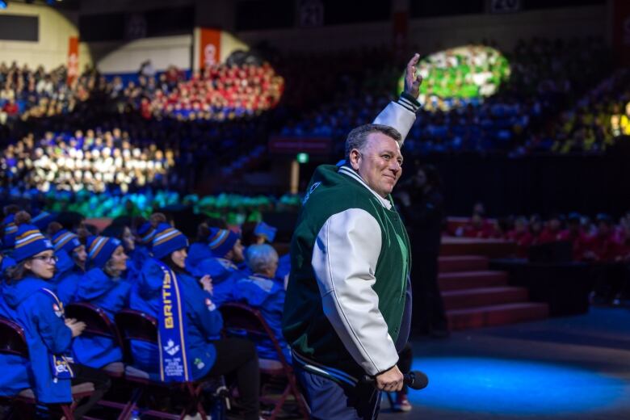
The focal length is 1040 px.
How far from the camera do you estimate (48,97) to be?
34969 millimetres

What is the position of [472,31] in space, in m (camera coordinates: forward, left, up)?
(30.61, -4.64, 5.28)

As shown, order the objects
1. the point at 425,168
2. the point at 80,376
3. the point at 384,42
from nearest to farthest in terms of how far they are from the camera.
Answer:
1. the point at 80,376
2. the point at 425,168
3. the point at 384,42

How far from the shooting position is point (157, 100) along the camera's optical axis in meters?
34.8

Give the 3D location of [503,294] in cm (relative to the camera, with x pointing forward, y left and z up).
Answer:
(1390, -253, -113)

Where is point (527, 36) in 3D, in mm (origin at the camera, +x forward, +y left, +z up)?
(29125, -5957, 4868)

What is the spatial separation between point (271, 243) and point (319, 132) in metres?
13.6

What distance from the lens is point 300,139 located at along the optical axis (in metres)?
26.2

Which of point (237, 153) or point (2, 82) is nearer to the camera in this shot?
point (237, 153)

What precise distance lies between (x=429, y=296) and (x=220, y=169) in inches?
657

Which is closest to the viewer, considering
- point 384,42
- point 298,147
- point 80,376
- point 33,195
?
point 80,376

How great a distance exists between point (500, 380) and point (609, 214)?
10.9 meters

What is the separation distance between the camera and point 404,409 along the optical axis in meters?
7.88

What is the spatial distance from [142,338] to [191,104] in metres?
27.9

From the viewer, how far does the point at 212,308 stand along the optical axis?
21.1 ft

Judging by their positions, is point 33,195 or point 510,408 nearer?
point 510,408

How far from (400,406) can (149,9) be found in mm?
34274

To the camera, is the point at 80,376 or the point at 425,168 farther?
the point at 425,168

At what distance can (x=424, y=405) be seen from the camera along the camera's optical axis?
8125mm

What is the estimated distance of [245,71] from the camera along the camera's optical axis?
3447cm

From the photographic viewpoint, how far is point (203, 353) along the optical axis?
21.0 ft

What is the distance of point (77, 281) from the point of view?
705cm

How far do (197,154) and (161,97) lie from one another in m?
7.87
